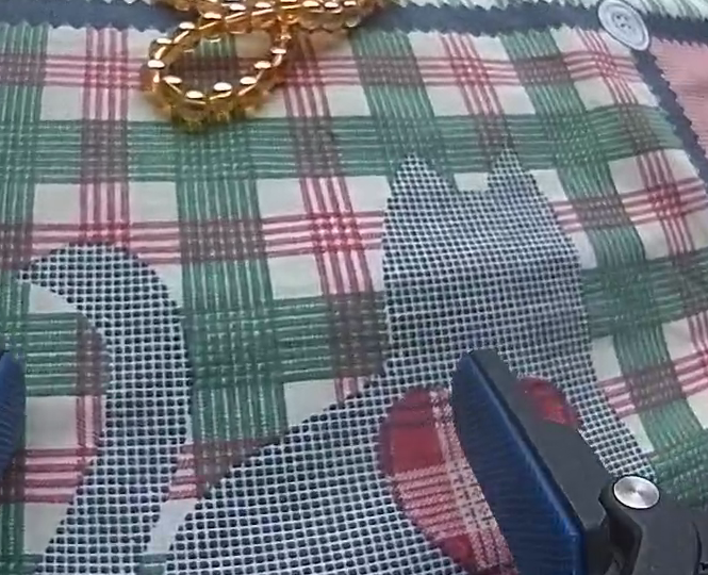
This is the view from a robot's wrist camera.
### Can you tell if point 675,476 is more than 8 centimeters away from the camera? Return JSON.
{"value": true}

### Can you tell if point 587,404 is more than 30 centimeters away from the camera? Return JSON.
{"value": false}

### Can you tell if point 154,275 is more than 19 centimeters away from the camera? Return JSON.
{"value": false}

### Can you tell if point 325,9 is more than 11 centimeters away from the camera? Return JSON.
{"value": true}

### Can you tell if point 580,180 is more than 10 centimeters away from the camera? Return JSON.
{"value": true}

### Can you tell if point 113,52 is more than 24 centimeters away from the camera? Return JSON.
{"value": false}

